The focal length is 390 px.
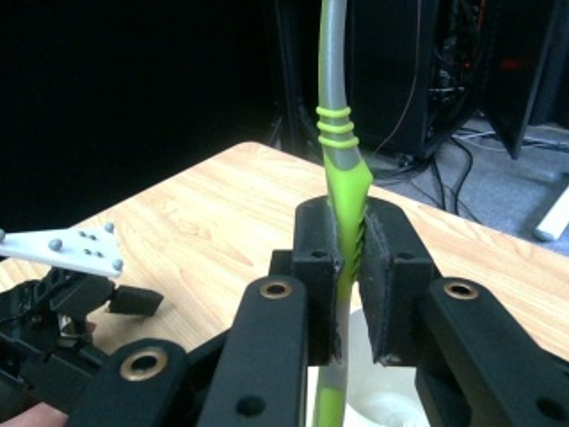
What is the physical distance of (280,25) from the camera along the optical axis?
48.89 inches

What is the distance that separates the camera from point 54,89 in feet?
2.694

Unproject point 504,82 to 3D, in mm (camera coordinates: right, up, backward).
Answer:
(897, 534, -1519)

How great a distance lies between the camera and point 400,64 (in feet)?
4.697

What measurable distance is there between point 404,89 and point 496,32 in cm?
55.1

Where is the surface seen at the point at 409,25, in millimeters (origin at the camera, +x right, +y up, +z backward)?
(442, 661, -1330)

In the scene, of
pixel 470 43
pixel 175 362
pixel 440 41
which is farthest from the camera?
pixel 470 43

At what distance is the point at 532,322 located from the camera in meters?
0.303

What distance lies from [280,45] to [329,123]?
4.256 feet

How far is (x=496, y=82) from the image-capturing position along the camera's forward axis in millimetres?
1595

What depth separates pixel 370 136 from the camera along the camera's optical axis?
1.684 metres

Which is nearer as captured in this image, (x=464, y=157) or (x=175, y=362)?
(x=175, y=362)

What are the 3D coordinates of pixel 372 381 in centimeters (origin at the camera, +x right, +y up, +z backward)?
(6.1, -11.7, -26.5)

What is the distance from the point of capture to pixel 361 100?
1.609 metres

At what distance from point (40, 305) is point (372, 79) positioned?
1499mm

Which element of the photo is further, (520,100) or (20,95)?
(520,100)

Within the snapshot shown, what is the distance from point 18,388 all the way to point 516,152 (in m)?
1.604

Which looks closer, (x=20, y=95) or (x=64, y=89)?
(x=20, y=95)

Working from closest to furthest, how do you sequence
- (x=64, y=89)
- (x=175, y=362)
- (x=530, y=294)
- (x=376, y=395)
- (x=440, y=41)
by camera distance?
(x=175, y=362) < (x=376, y=395) < (x=530, y=294) < (x=64, y=89) < (x=440, y=41)

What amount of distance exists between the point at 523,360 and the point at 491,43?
6.492 feet

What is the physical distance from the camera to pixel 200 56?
3.553 ft

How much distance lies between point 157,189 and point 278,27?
2.960 feet

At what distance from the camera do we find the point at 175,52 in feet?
3.344
